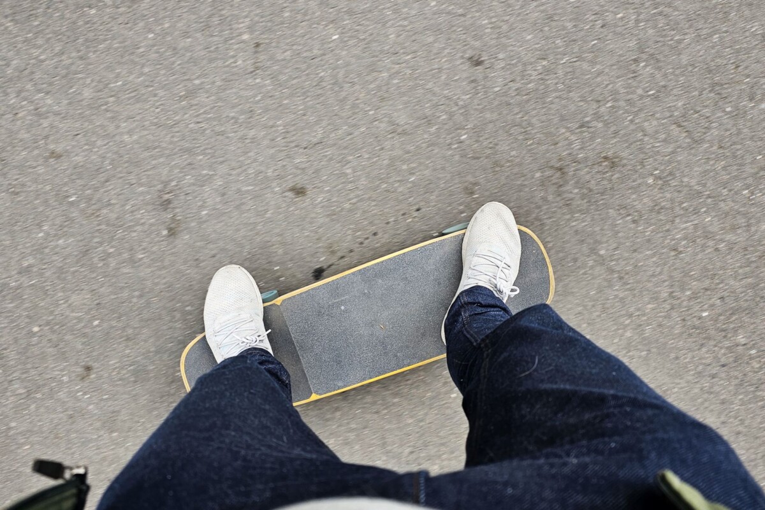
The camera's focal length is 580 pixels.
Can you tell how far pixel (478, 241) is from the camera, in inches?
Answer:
44.7 in
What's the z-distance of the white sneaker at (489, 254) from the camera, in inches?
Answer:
44.6 in
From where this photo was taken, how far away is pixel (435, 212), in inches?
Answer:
46.5 in
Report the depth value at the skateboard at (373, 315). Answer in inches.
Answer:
46.3 in
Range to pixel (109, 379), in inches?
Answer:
46.7 in
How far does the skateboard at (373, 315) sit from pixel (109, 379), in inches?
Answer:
21.8 in
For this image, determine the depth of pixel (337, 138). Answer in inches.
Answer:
45.8 in
